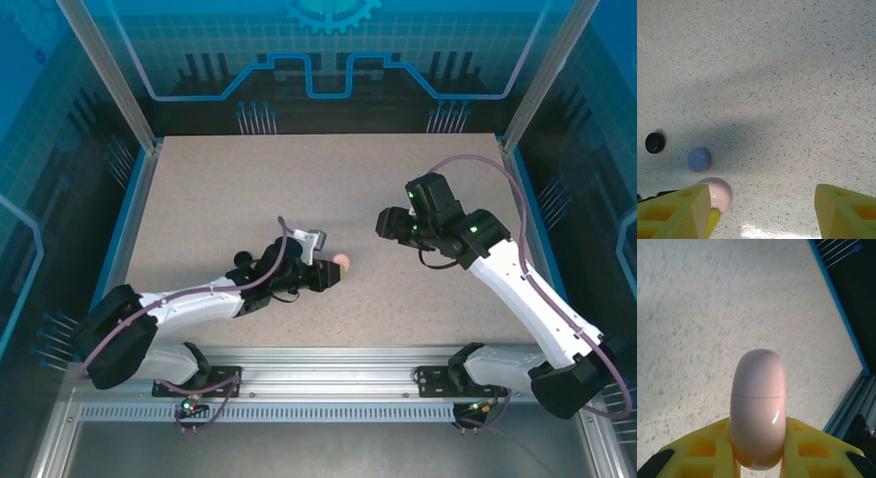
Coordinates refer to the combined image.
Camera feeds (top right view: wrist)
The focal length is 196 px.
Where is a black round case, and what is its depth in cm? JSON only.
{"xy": [655, 142], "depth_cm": 44.0}
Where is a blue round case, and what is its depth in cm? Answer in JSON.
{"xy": [699, 159], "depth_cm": 38.0}
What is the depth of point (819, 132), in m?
0.314
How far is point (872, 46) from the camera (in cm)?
29.5
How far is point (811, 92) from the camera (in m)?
0.326
